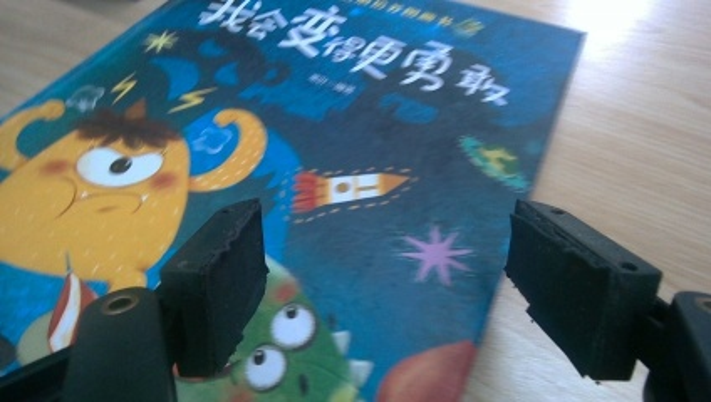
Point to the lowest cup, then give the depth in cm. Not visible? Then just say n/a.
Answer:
n/a
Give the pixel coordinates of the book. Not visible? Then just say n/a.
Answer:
[336, 143]
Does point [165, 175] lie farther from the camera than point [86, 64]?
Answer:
No
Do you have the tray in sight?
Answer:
No
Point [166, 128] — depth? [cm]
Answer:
15.2 cm
